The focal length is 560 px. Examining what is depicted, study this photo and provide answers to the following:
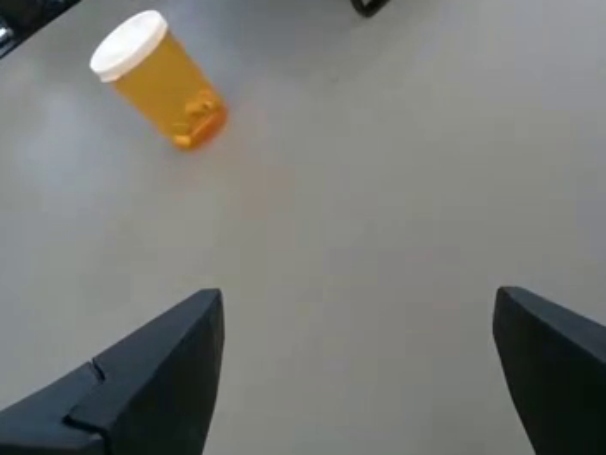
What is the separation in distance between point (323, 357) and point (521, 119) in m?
0.116

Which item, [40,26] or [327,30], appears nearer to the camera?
[327,30]

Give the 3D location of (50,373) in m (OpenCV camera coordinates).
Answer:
(-0.118, 0.068, 0.265)

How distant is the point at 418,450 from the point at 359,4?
23.6 centimetres

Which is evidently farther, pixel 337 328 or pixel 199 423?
pixel 337 328

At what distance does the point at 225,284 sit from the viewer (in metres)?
0.241

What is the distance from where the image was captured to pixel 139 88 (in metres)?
0.287

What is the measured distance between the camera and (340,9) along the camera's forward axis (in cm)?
32.8

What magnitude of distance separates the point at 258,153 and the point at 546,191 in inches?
5.72

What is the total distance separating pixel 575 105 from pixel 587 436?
157mm

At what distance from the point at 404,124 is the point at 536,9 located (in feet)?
0.257

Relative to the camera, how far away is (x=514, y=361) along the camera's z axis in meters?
0.097

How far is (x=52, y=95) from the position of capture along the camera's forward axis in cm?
48.7

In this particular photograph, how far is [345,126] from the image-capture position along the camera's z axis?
262 mm

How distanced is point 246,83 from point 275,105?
4.2 centimetres

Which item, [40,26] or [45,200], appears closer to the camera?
[45,200]

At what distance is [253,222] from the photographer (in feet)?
0.838

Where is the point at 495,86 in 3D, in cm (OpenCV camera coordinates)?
(7.9, -5.8, 22.8)

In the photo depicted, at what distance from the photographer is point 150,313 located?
0.835ft

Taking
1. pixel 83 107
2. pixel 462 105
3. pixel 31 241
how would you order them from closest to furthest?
pixel 462 105 → pixel 31 241 → pixel 83 107

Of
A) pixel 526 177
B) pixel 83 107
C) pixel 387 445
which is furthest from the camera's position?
pixel 83 107

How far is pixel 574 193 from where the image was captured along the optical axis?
0.180 m

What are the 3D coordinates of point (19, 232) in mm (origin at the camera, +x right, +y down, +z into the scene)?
(-183, 3, 367)
